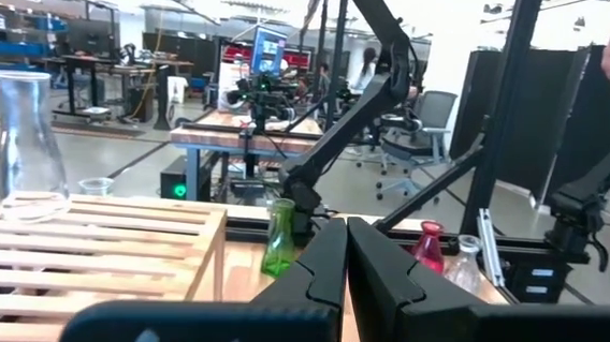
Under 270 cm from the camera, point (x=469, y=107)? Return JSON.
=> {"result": false}
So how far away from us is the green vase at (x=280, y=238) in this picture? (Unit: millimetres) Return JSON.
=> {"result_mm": 599}
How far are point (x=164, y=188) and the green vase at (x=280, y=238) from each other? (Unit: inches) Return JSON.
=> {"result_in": 71.4}
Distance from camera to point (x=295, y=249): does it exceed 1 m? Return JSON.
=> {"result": false}
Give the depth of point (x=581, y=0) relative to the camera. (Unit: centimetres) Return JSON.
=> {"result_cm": 387.8}
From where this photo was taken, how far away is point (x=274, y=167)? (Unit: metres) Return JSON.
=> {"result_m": 3.382}
